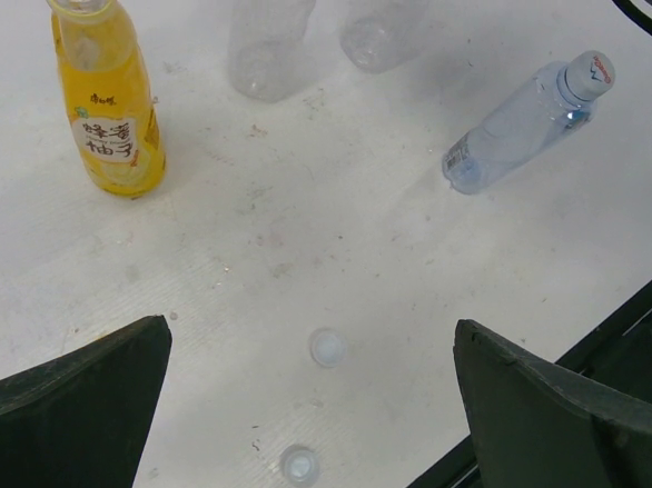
For this image, determine the depth of the bottle @ (550, 106).
A. 54.4 centimetres B. 35.6 centimetres
B.
How far would I have to move to get from the white cap @ (590, 71) to the bottle @ (550, 106) in a straight line?
A. 0.9 centimetres B. 2.2 centimetres C. 3.5 centimetres D. 1.4 centimetres
C.
How long would the bottle @ (550, 106) be if I held it up to a ruler?
A. 17.7 centimetres B. 28.8 centimetres C. 46.8 centimetres
A.
Planning a pinch grasp: is the bottle @ (550, 106) narrower than the 3.5 centimetres finger gap?
A. No B. Yes
A.
How wide is the white cap @ (590, 71), so I know how far to open the claw?
A. 3.3 centimetres B. 1.6 centimetres
A.
